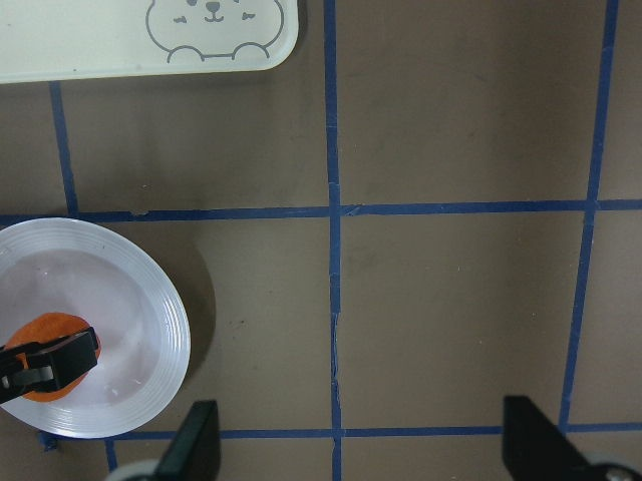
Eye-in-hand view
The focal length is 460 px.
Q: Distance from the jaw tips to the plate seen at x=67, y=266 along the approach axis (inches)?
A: 10.8 in
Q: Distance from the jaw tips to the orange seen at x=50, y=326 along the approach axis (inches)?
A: 9.3 in
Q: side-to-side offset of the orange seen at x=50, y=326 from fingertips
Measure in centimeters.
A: 24.7 cm left
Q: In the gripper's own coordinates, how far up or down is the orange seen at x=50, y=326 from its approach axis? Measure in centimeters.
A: 3.7 cm down
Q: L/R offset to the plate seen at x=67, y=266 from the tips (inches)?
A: 9.9 in left
